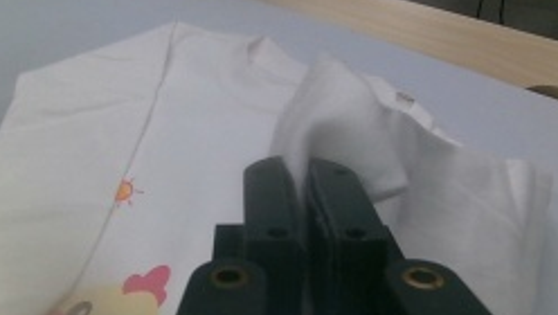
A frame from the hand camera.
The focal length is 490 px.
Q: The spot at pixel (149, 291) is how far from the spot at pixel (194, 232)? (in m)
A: About 0.040 m apart.
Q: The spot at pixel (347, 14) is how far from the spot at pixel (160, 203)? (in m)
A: About 0.275 m apart.
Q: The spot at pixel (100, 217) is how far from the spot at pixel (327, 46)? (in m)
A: About 0.215 m apart.
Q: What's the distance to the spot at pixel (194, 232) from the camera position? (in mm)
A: I'd estimate 262 mm.
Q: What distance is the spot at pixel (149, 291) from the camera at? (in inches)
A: The depth is 9.4 in.
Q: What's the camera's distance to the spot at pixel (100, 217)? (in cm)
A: I'd say 27.6 cm.
